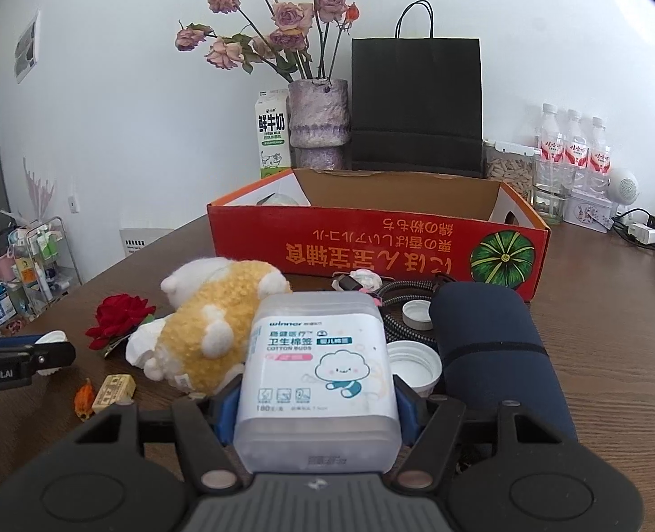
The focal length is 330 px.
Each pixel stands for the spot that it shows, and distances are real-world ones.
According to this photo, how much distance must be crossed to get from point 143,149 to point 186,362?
1.093 m

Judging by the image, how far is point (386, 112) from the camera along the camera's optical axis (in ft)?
1.980

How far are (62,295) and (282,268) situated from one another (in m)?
1.752

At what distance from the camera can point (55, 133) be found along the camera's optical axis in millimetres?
1128

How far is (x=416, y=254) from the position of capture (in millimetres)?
288

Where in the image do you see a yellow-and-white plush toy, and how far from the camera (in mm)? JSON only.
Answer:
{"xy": [219, 328], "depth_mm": 174}

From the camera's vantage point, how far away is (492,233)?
0.256 m

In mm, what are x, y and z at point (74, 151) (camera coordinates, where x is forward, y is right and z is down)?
(1121, -1125, -559)

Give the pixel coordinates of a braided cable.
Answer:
(407, 297)

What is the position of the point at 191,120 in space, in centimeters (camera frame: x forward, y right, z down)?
(87.7, -40.2, -44.8)

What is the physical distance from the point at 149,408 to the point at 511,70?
82.6 cm

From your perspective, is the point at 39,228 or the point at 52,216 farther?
the point at 52,216

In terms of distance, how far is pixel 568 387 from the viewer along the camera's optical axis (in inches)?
6.83

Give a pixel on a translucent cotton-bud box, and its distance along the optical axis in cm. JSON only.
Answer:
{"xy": [318, 350], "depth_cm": 11.8}

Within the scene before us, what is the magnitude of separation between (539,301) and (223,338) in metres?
0.279

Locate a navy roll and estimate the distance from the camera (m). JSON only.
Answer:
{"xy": [492, 337], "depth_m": 0.168}

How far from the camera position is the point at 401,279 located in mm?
305

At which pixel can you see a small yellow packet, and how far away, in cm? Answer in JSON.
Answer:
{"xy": [113, 389], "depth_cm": 17.5}

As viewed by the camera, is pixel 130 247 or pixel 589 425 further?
pixel 130 247

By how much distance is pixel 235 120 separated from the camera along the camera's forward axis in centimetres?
83.4

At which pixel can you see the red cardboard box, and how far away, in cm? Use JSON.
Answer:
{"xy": [362, 252], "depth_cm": 30.2}

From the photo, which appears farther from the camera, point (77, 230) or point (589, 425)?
point (77, 230)

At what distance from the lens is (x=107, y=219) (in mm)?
1202
